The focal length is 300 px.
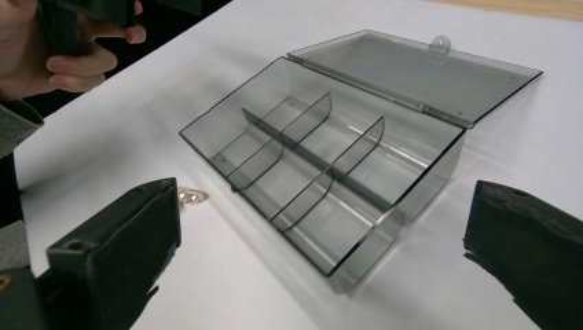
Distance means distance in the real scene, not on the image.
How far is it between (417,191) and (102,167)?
0.330m

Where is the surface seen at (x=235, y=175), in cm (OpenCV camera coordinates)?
(-5.0, 0.9, 27.0)

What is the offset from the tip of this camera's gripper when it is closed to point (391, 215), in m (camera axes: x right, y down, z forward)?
(0.046, 0.021, 0.050)

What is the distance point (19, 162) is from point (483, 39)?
0.573 m

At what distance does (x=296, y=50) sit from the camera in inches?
14.81

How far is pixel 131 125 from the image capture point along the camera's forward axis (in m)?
0.374

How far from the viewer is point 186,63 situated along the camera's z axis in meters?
0.438

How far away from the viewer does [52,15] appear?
22.3 cm

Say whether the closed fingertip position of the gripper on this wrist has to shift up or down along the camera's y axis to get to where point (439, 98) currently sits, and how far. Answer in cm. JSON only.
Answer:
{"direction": "up", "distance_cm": 6.5}

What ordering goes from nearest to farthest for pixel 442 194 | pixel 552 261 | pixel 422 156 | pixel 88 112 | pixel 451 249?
pixel 552 261 < pixel 451 249 < pixel 442 194 < pixel 422 156 < pixel 88 112

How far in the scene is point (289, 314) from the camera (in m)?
0.184

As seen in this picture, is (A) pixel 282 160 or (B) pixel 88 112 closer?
(A) pixel 282 160

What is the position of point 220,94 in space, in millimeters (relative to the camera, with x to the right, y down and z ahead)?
(-85, -86, 362)

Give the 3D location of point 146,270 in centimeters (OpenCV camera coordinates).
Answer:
(-3.3, 2.4, 6.8)

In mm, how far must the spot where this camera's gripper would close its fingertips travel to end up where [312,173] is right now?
135

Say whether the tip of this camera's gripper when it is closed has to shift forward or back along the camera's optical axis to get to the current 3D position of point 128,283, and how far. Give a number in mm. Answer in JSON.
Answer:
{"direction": "back", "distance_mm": 51}

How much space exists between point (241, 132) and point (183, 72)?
0.190 meters

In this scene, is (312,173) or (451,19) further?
(451,19)

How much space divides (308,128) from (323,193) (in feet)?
0.241

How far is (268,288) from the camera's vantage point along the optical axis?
198 mm

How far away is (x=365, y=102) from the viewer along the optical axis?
9.55 inches

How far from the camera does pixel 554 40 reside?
0.871 feet

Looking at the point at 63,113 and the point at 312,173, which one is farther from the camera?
the point at 63,113

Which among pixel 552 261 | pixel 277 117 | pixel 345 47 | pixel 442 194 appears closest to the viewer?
pixel 552 261

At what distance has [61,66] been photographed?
24.2 centimetres

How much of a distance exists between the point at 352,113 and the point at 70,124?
1.315 ft

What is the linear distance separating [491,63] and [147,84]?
424 millimetres
